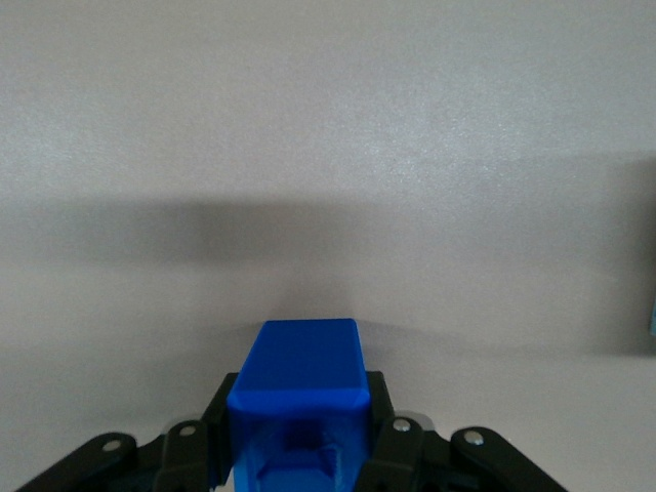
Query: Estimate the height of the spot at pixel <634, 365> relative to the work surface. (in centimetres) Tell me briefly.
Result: Its height is 0.0 cm.
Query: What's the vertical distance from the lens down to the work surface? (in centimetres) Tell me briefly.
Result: It's 18.4 cm up.
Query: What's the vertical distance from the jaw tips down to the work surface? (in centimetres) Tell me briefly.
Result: The tips are 3.9 cm up.
